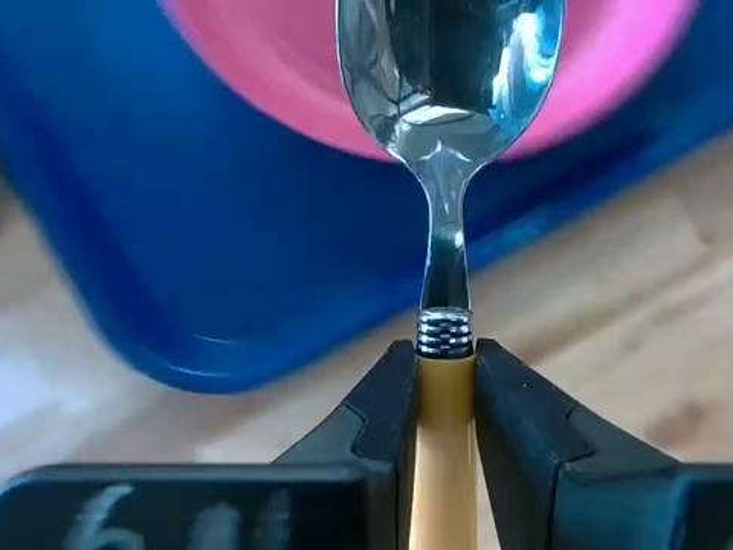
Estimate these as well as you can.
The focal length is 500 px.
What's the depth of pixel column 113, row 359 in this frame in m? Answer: 0.258 m.
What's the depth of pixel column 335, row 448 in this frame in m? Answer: 0.061 m.
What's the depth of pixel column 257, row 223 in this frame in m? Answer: 0.252 m.
